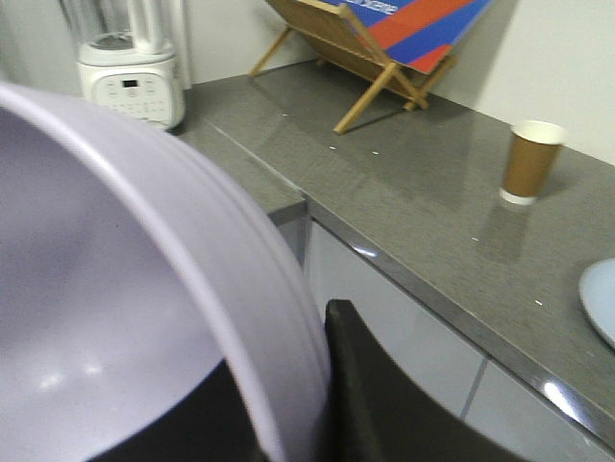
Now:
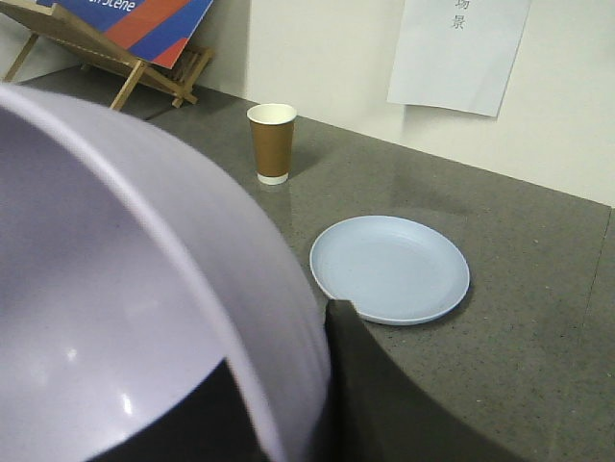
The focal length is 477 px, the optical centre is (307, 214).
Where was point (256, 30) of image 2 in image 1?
[510, 42]
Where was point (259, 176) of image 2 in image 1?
[504, 193]
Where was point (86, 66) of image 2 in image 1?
[322, 62]
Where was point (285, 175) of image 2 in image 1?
[535, 198]
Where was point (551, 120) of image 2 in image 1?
out of view
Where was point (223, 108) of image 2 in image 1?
[454, 117]
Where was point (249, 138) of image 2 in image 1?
[485, 151]
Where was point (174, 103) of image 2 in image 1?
[406, 107]
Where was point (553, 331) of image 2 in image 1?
out of view
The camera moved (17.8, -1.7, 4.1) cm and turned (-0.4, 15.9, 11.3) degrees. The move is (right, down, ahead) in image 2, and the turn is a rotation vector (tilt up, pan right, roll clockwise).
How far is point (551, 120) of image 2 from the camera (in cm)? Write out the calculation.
Same point in image 1: out of view, so can't triangulate
Estimated depth ≈ 85.1 cm
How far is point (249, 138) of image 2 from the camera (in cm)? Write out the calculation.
Same point in image 1: (485, 151)
Lens distortion: small
Without the rotation = (485, 151) rotated by (0.4, -15.9, -11.3) degrees = (331, 132)
Parallax in x = 331 - 249 = 82 px
Pixels from centre = 331 - 307 = 24 px
Depth = (focal length · move right - pixels from centre · move ahead) / parallax = (477 · 17.8 - 24 · 4.1) / 82 = (8490.6 - 98.4) / 82 = 8392.2 / 82 = 102.3 cm
